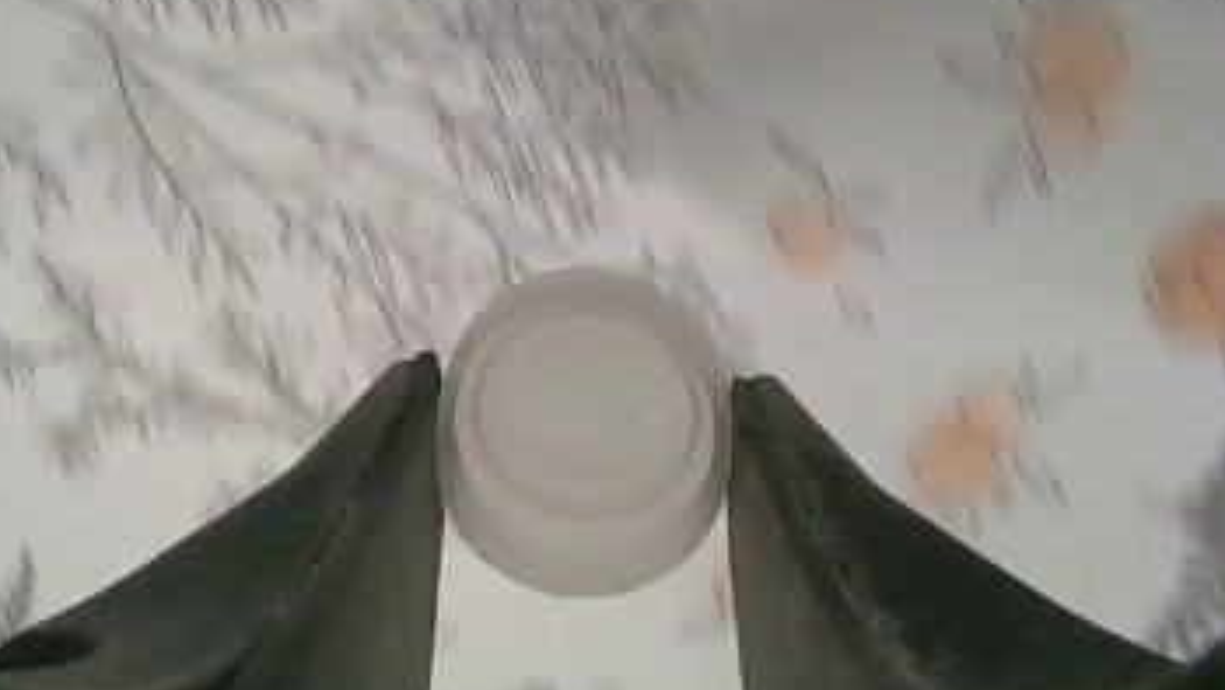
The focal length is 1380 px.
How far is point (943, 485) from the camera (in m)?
0.202
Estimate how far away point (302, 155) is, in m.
0.189
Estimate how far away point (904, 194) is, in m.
0.188
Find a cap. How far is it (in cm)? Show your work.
Location: (586, 387)
Opposite edges: (584, 271), (584, 597)
Apparent size = 597 - 271 = 326 px
Actual size ≈ 3.6 cm
Distance from the camera = focal length * actual size / apparent size = 1380 * 3.6 / 326 = 15.2 cm
